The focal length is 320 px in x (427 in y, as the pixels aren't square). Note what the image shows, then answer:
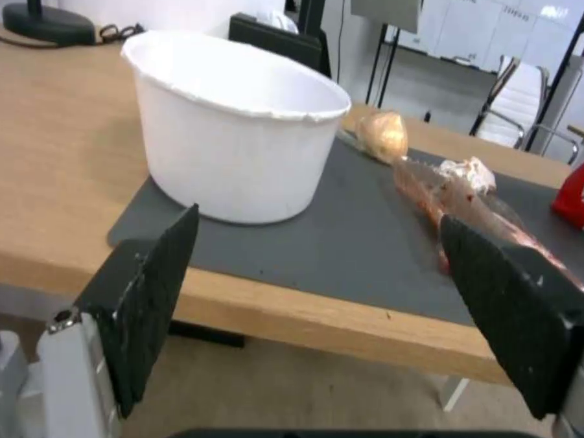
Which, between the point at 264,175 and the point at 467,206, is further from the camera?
the point at 467,206

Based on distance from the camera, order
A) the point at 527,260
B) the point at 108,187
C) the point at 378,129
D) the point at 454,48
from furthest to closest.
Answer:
the point at 454,48 → the point at 378,129 → the point at 108,187 → the point at 527,260

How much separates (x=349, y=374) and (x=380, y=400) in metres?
0.131

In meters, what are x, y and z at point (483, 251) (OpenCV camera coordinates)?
(0.061, 0.008, 0.100)

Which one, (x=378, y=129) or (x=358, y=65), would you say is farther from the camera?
(x=358, y=65)

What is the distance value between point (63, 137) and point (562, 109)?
385.5 cm

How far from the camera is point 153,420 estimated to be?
95.2 cm

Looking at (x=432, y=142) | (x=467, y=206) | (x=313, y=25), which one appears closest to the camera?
(x=467, y=206)

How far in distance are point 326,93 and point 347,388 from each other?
1003 millimetres

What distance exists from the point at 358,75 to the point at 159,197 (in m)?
2.922

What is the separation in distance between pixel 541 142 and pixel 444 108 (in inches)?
38.10

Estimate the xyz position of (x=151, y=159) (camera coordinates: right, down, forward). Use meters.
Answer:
(-0.142, -0.045, 0.321)

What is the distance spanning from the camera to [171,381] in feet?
3.431

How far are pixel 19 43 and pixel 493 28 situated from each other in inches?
130.33

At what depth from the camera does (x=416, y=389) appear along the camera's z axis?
4.069ft

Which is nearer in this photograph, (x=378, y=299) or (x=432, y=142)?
(x=378, y=299)

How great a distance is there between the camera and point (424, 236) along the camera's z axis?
382 millimetres

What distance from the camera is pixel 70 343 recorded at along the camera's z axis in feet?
0.223

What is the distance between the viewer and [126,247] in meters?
0.095

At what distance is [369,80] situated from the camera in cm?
298.1

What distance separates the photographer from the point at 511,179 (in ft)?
2.117

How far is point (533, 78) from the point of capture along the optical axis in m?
2.436

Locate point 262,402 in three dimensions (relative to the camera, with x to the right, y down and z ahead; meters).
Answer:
(-0.099, 0.467, 1.062)
